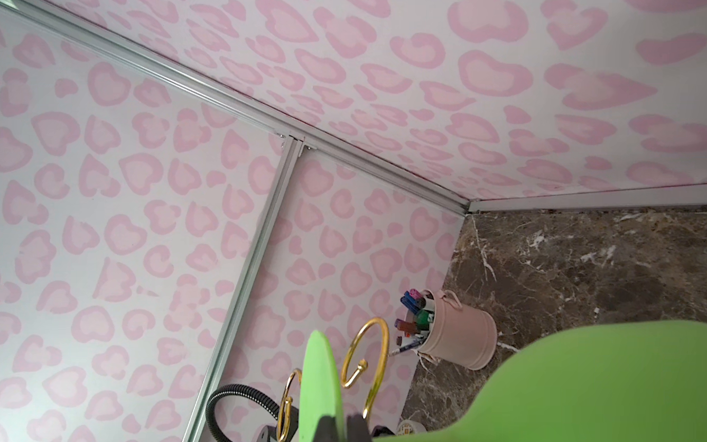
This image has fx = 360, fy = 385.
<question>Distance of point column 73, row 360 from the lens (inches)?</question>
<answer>24.8</answer>
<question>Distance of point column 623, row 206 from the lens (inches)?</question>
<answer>18.0</answer>
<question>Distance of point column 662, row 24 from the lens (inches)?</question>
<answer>9.7</answer>
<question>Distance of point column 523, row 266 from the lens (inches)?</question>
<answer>22.2</answer>
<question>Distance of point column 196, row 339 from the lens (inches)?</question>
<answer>27.1</answer>
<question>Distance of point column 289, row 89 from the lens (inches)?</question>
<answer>22.9</answer>
